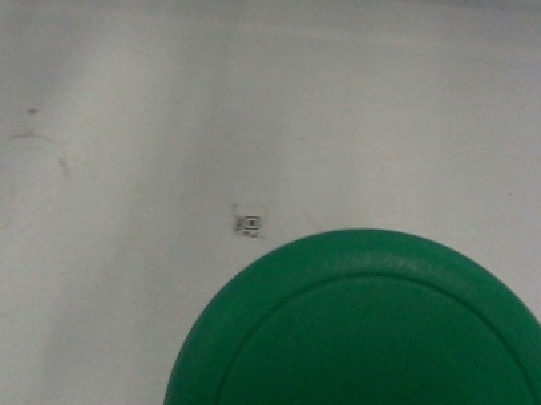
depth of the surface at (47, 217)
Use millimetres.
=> That's 280 millimetres.
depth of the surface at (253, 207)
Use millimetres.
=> That's 282 millimetres.
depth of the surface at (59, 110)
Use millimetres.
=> That's 322 millimetres.
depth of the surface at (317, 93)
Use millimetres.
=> That's 327 millimetres.
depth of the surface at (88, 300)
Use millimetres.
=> That's 253 millimetres.
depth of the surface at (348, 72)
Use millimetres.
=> That's 336 millimetres.
